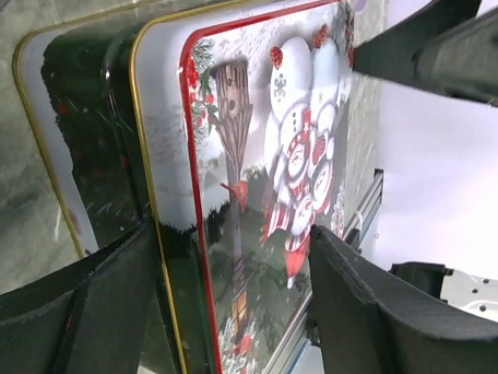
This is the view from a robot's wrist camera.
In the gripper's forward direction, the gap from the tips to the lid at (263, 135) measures 0.039 meters.
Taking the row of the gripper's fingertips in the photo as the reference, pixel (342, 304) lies below it.
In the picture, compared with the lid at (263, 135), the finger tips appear lower.
